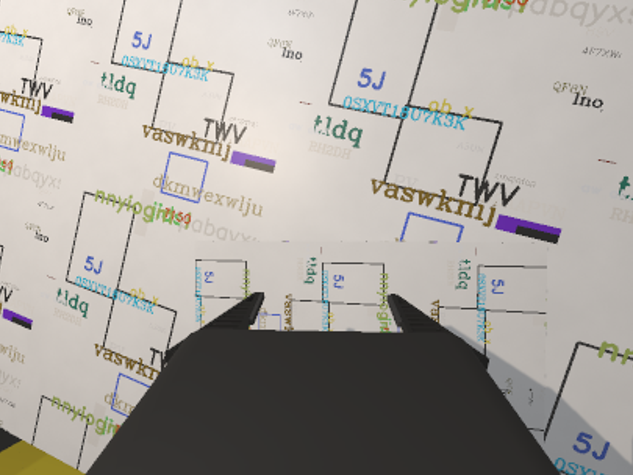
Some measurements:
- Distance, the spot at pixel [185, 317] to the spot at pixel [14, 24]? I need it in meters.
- 0.376 meters
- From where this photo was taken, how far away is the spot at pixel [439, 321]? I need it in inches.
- 9.0 inches
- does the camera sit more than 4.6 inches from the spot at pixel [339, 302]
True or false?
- true
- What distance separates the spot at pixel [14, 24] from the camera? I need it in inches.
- 12.8 inches
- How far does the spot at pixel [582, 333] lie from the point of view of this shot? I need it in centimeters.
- 20.8 centimeters
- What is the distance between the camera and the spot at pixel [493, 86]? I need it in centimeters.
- 22.3 centimeters
